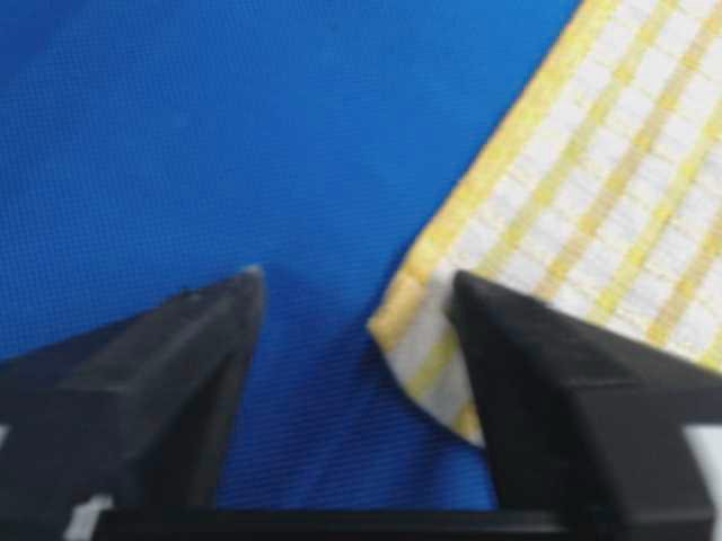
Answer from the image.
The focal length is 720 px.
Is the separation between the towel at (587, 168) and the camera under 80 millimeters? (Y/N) N
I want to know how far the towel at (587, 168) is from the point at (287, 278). approximately 75 millimeters
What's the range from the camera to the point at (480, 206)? approximately 164 millimeters
